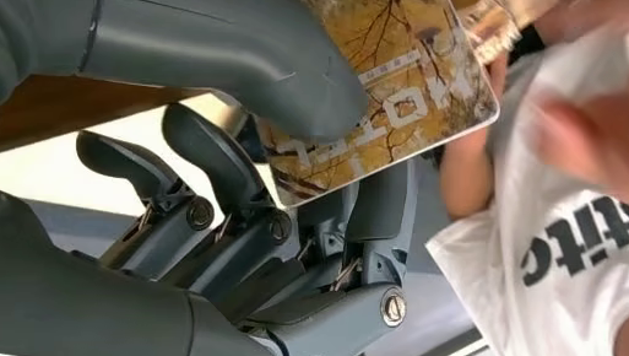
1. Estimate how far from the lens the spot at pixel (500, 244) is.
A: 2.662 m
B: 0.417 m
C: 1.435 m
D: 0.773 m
D
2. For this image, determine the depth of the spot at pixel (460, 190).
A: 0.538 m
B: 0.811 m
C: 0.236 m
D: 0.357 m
B
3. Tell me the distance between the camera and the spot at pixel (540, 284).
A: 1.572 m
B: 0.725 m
B
